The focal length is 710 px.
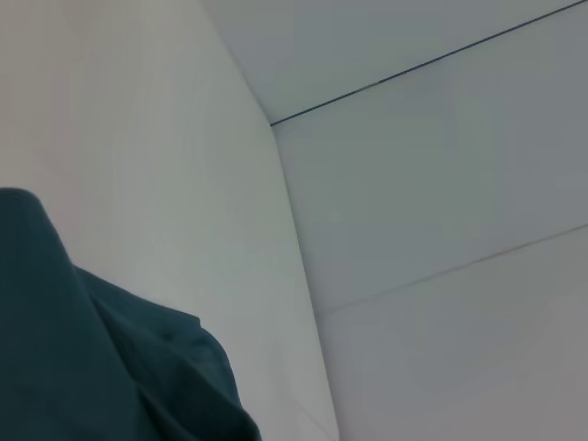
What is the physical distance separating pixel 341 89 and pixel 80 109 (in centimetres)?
77.0

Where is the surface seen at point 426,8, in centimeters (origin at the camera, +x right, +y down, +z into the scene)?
(20.7, -33.1, 110.8)

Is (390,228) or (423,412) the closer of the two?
(423,412)

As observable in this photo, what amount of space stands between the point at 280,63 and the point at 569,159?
466mm

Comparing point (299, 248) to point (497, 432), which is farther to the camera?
point (299, 248)

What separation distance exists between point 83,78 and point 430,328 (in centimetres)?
63.8

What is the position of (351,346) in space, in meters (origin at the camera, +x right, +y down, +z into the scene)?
(0.082, 0.180, 1.020)

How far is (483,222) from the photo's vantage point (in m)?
1.040

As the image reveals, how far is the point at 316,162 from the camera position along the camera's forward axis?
1.195 meters

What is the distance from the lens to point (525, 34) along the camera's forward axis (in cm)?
116.1

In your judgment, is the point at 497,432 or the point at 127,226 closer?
the point at 127,226

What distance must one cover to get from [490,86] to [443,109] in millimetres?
82

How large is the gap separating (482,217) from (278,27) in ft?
1.376

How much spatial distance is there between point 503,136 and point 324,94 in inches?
12.14

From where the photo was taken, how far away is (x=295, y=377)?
822 mm

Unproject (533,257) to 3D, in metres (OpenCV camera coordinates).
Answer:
(0.331, 0.051, 0.989)

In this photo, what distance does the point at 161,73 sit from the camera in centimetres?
71.2

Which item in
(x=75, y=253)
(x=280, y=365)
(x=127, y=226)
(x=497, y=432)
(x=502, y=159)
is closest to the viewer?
(x=75, y=253)

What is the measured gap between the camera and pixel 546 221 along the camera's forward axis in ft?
3.307

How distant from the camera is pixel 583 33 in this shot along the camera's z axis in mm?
1127

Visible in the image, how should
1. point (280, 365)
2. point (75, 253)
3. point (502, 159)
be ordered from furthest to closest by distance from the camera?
point (502, 159)
point (280, 365)
point (75, 253)

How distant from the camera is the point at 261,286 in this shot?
2.648 ft

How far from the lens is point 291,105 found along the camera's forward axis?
1.224 meters
